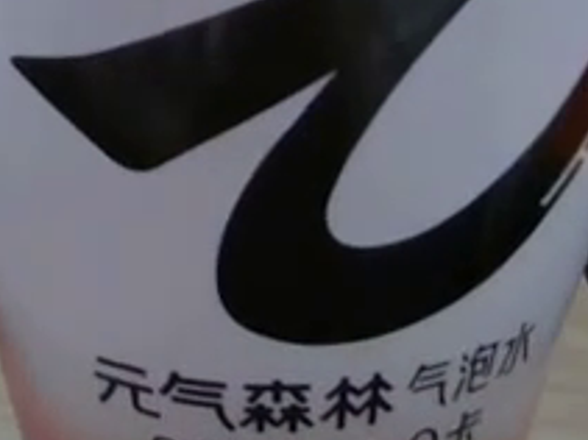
Question: How far back from the lens is point (112, 37)?
Answer: Somewhere near 0.056 m.

Question: Say how far point (213, 221) is from point (118, 160).
Answer: Straight line: 0.008 m.

Question: quick q: point (254, 402) under 0.1 m from the cam? Yes or no?
Answer: yes

Question: Depth to point (402, 304), please.
Answer: About 0.071 m from the camera.

Question: What distance separates point (118, 160) from the camera?
Answer: The camera is 0.060 m from point (118, 160).

Question: What's the depth of point (305, 438) in this frame?
Answer: Around 0.076 m.

